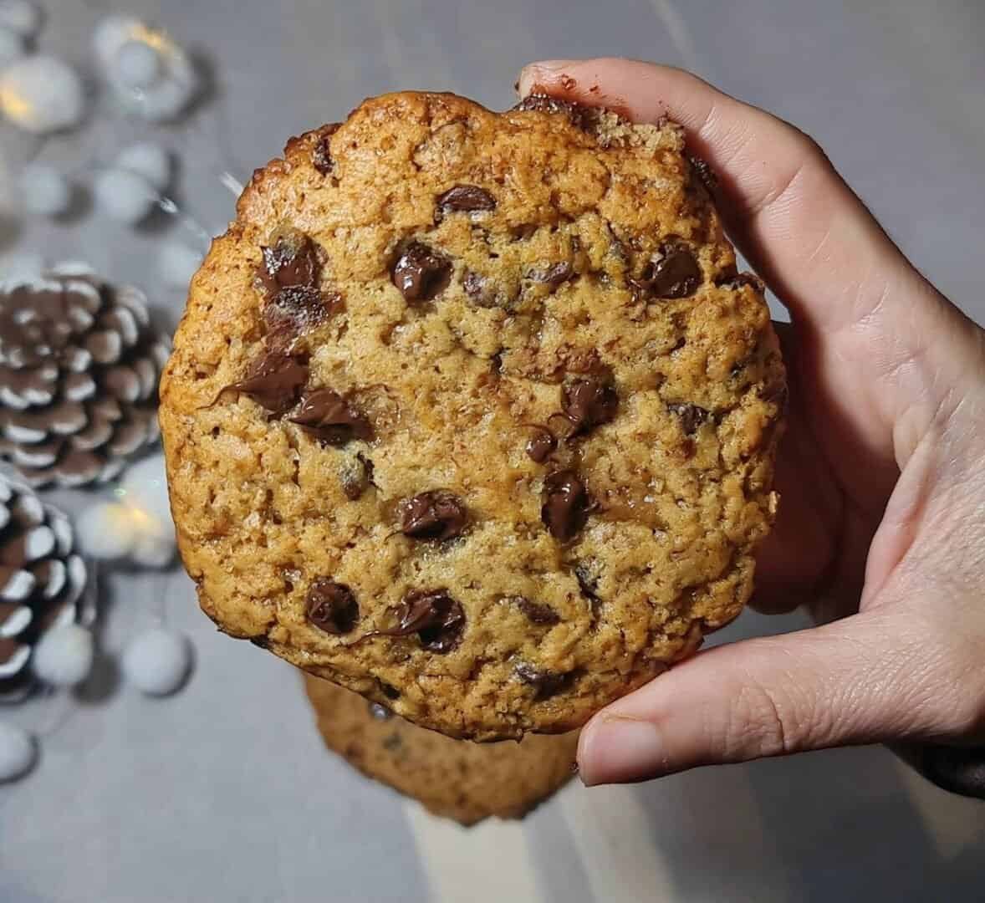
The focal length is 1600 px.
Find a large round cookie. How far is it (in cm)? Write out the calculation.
Pixel: (476, 413)
Endpoints: (471, 732), (481, 107)
Size in the image = √((481 - 471)² + (732 - 107)²) = 625 px
True size ≈ 10.3 cm
Depth = focal length × true size / size in the image = 1600 × 10.3 / 625 = 26.4 cm
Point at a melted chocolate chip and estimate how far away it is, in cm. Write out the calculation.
Pixel: (430, 619)
Endpoints: (396, 613), (464, 625)
Size in the image = √((464 - 396)² + (625 - 613)²) = 69 px
True size ≈ 1.1 cm
Depth = focal length × true size / size in the image = 1600 × 1.1 / 69 = 25.5 cm
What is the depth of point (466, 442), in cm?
26.1
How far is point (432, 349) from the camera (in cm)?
26.1
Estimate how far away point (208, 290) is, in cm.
26.4
